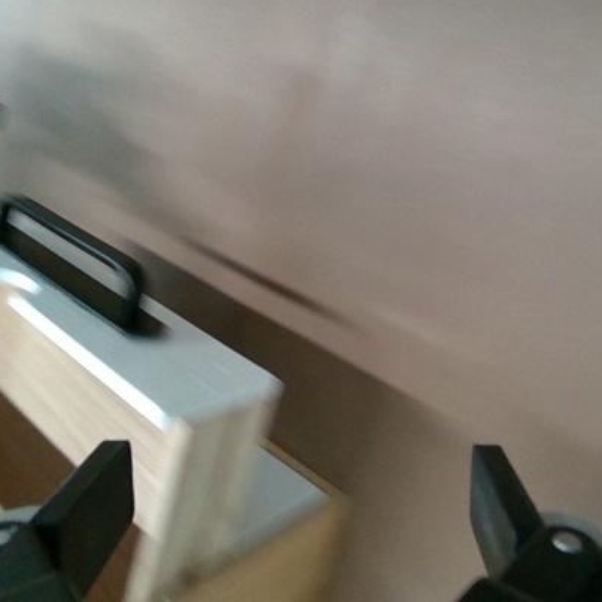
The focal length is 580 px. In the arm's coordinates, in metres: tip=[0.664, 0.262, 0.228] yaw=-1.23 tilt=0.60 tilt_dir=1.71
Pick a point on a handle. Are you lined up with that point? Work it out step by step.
Handle: at (127, 318)
Going straight down, the gripper lands at: (525, 342)
Error right in the image: about -0.192 m
Error up in the image: about 0.018 m
Image right, in the arm's axes = (cos(yaw), sin(yaw)) = (cos(-1.23), sin(-1.23)) = (0.334, -0.942)
Image up, in the arm's axes = (-sin(yaw), cos(yaw)) = (0.942, 0.334)
Move = error right * image right + error up * image up = -0.192 * (0.334, -0.942) + 0.018 * (0.942, 0.334) = (-0.047, 0.187) m
Goal = tip + move = (0.664, 0.262) + (-0.047, 0.187) = (0.617, 0.449) m
Distance to move = sqrt((-0.047)^2 + 0.187^2) = 0.193 m
Lined up (within 0.02 m)? 0.193 >= 0.02, so no
